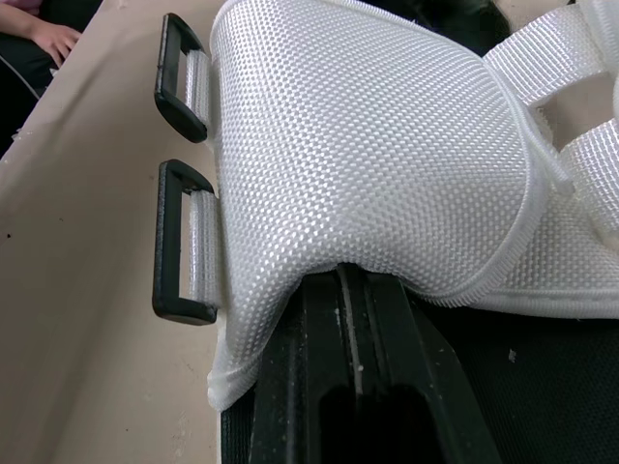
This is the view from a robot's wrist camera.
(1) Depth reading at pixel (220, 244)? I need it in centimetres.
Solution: 8.4
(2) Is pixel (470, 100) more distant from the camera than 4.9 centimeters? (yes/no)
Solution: yes
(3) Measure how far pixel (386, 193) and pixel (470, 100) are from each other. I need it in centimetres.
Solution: 5.1
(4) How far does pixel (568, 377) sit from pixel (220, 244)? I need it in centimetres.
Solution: 9.0
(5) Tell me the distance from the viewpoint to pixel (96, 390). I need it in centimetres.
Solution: 11.1
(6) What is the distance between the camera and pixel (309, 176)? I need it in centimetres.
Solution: 7.5
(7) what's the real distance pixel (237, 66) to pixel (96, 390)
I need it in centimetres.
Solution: 10.1
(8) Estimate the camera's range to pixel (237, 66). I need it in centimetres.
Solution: 10.1
